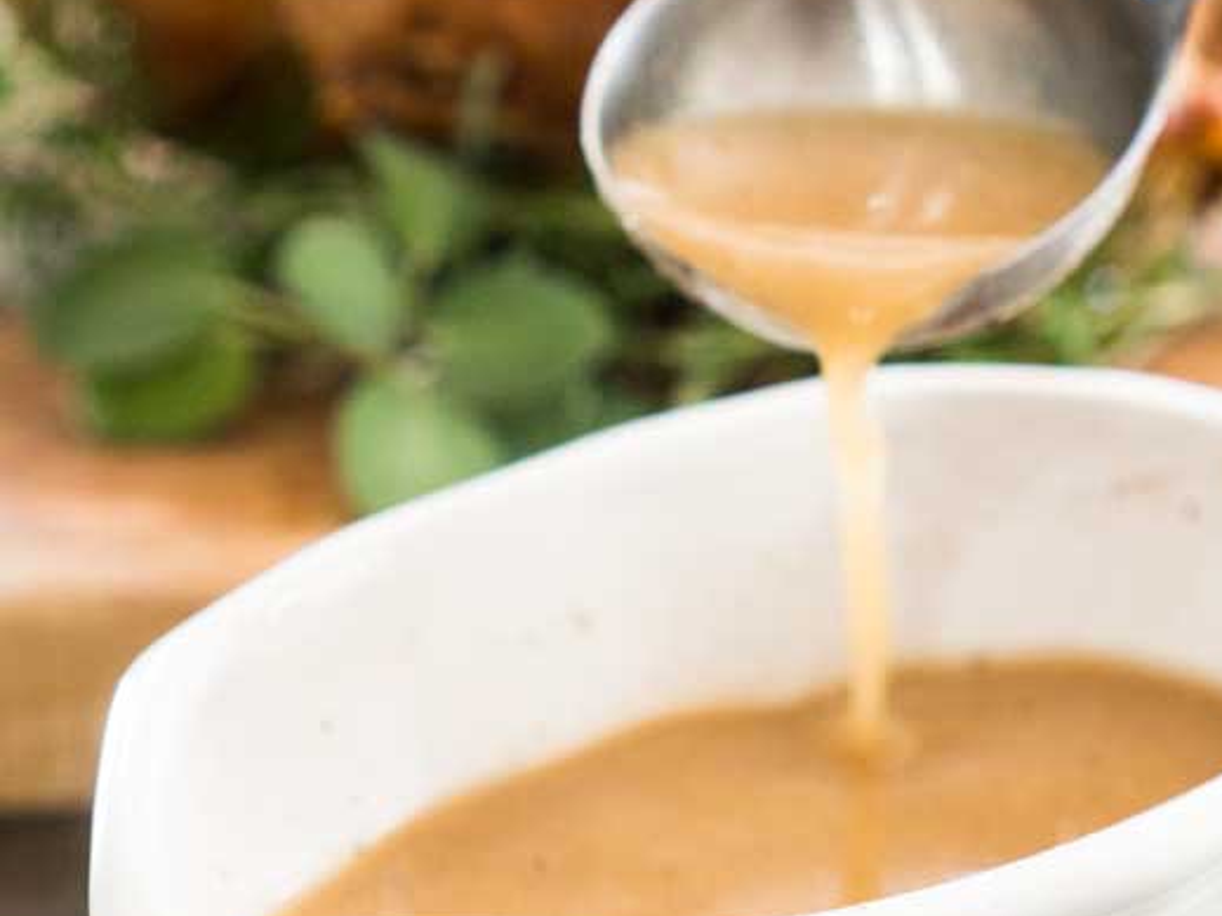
What's the camera's distance to the green leaf garnish at column 133, row 304 (metres)? Round it. Digits only.
0.81
the camera and the spot at pixel column 276, row 731 less than 0.3 m apart?
No.
please estimate depth for the spot at pixel column 439, row 215
(Unit: metres) Round it. Digits only.
0.79
What's the camera depth reading for the spot at pixel column 215, row 34 (metres)? Round it. Digits only.
0.84
